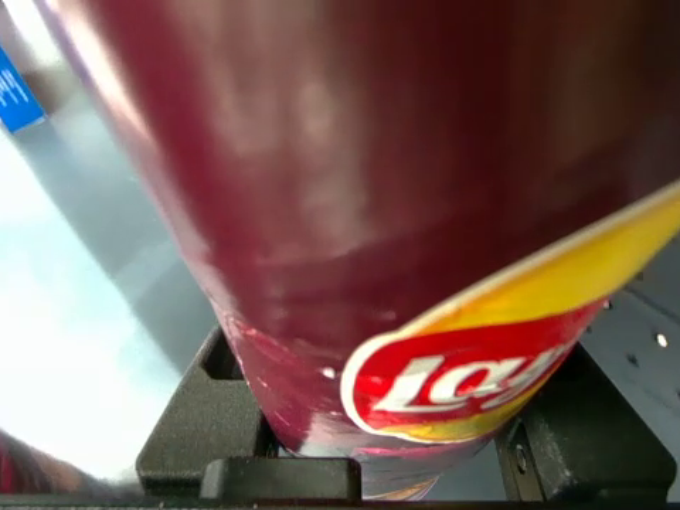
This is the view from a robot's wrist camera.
[INFO] pixel (x=125, y=217) z distance from camera: 34 centimeters.
[INFO] pixel (x=29, y=315) depth value: 29 centimeters.
[INFO] pixel (x=609, y=353) observed depth: 22 centimeters.
[INFO] pixel (x=136, y=356) depth from viewpoint: 27 centimeters.
[INFO] pixel (x=648, y=373) depth estimate: 21 centimeters.
[INFO] viewer distance to pixel (x=139, y=359): 27 centimeters.
[INFO] range to pixel (x=118, y=295): 29 centimeters.
